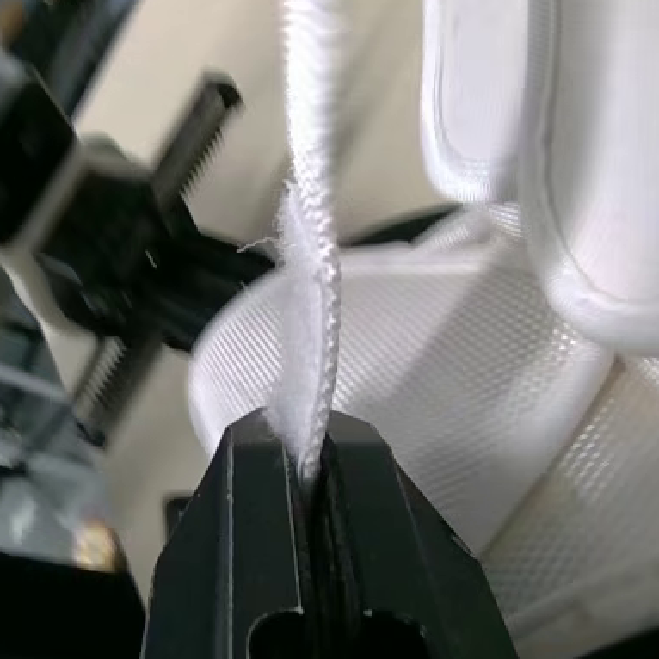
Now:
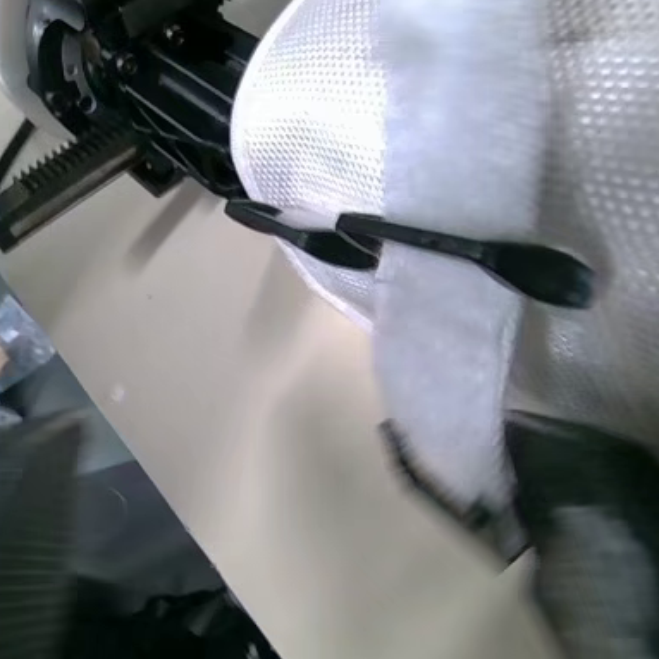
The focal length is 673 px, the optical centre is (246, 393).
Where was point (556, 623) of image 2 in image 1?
on the gripper
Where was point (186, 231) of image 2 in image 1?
hidden
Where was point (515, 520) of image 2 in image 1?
on the gripper
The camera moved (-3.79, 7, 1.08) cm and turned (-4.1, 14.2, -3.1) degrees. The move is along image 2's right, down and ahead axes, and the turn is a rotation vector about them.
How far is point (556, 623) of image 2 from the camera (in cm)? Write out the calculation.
Same point in image 1: it moves with the camera, so can't triangulate
Estimated depth ≈ 7.8 cm
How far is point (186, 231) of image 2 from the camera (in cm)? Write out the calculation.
Same point in image 1: hidden, so can't triangulate
Estimated depth ≈ 20.4 cm
